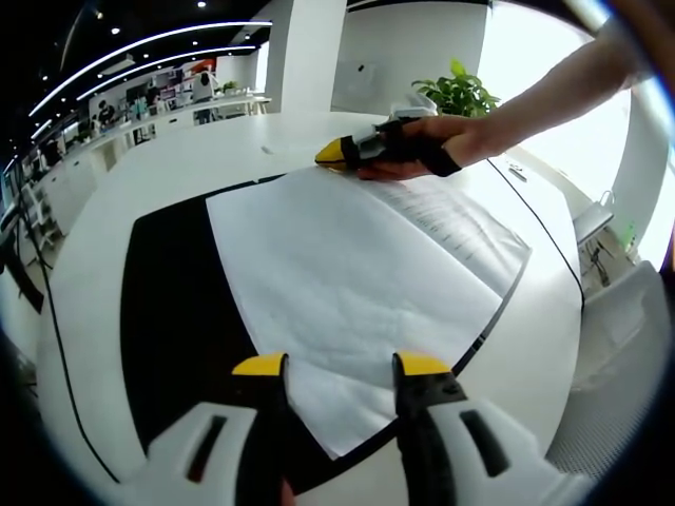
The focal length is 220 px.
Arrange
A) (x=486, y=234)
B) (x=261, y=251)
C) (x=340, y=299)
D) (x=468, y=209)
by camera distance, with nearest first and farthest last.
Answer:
(x=340, y=299), (x=261, y=251), (x=486, y=234), (x=468, y=209)

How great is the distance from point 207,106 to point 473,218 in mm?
2385

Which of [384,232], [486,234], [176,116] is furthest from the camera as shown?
[176,116]

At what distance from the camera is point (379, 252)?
0.195 metres

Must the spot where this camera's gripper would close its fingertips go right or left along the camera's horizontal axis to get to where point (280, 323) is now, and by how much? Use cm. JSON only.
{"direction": "left", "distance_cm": 4.4}

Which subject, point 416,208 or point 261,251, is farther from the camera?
point 416,208

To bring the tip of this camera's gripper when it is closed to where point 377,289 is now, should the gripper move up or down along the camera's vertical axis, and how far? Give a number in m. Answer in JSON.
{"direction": "up", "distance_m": 0.031}

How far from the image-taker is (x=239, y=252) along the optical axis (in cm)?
18.3

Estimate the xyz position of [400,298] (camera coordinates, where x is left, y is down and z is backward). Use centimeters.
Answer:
(-4.5, 3.4, -16.1)

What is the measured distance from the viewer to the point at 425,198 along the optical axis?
28.6cm

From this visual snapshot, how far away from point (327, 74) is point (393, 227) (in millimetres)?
3046

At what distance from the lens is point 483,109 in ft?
1.822

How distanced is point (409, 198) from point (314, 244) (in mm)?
151

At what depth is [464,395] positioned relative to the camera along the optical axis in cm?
6.3

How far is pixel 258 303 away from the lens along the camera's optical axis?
0.148 metres

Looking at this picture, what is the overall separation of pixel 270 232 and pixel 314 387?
0.477 feet

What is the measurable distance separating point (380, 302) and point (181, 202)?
27.0 centimetres

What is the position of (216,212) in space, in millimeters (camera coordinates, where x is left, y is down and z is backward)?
(142, -47, -224)

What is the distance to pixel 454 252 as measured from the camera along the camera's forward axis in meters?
0.206

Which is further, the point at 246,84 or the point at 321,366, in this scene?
the point at 246,84

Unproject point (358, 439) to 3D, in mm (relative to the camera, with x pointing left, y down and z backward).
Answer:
(-9, 100, -89)

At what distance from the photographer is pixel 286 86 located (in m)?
2.060

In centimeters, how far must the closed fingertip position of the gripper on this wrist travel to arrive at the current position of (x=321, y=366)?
1.8

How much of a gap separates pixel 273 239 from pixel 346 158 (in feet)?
0.563

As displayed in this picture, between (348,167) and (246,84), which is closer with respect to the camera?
(348,167)

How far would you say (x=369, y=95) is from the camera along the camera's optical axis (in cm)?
258.3

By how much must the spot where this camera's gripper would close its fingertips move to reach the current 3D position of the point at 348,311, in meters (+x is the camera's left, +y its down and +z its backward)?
(-0.002, -0.018, -0.035)
